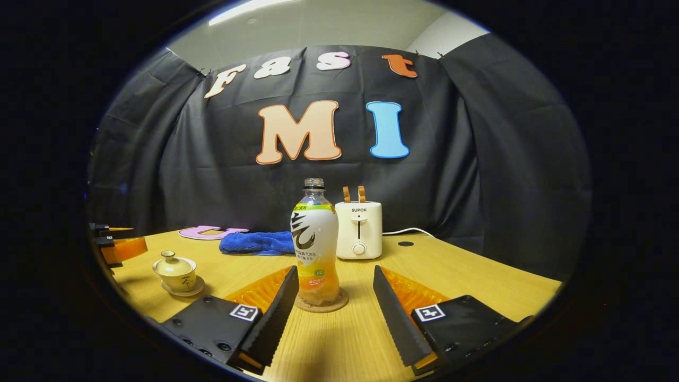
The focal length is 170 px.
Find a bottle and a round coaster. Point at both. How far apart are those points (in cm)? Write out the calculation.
Bottle: pixel (314, 224), depth ≈ 19.6 cm
Round coaster: pixel (340, 301), depth ≈ 23.0 cm
Offset across the image ≈ 16.2 cm
Depth offset = 23.0 - 19.6 = 3.4 cm
Distance = √(offset across the image² + depth offset²) = √(16.2² + 3.4²) = 16.6 cm
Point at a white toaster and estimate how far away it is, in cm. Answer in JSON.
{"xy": [359, 215], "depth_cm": 44.4}
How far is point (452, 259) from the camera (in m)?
0.37
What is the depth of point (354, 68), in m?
0.78
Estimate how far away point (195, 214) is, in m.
0.77
